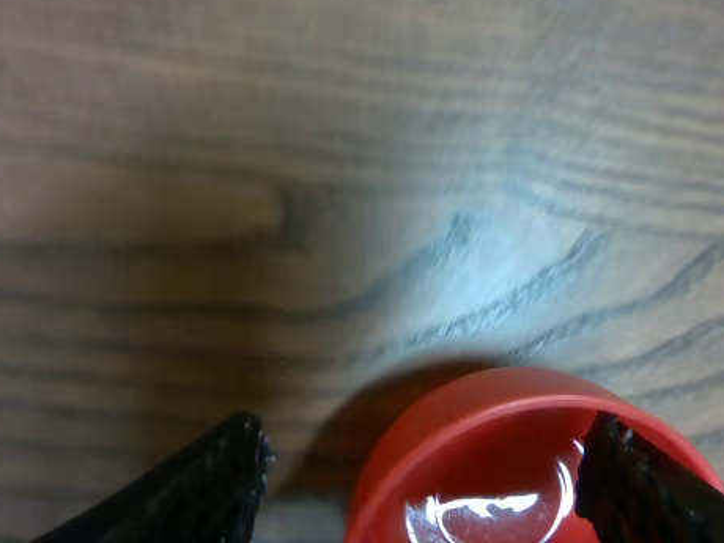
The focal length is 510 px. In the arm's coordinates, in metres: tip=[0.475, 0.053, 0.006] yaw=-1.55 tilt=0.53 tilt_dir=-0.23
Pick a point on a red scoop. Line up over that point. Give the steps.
Red scoop: at (518, 425)
Going straight down, the gripper lands at: (428, 442)
Offset right in the picture ~ 0.019 m
Offset up in the picture ~ 0.001 m
Picture right, in the arm's axes = (cos(yaw), sin(yaw)) = (cos(-1.55), sin(-1.55)) = (0.021, -1.000)
Picture up, in the arm's axes = (-sin(yaw), cos(yaw)) = (1.000, 0.021)
Move = offset right * picture right + offset up * picture up = 0.019 * (0.021, -1.000) + 0.001 * (1.000, 0.021) = (0.001, -0.019) m
Target = tip + move = (0.475, 0.053) + (0.001, -0.019) = (0.476, 0.034) m
Distance to move = sqrt(0.001**2 + (-0.019)**2) = 0.019 m
Lined up to begin with (within 0.02 m)? 0.019 < 0.02, so yes
